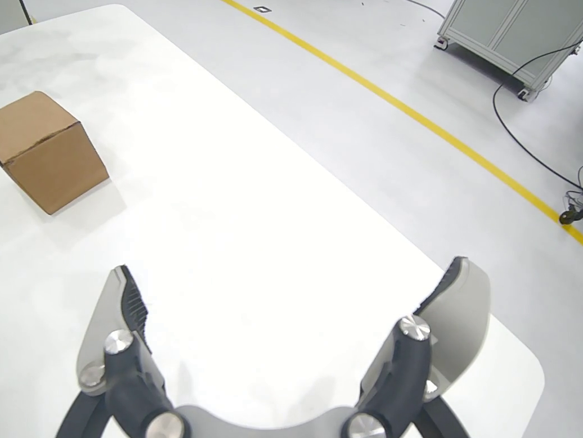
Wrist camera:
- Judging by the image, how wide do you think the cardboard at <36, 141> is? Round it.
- 8 centimetres
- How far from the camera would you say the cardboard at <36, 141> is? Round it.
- 24 centimetres
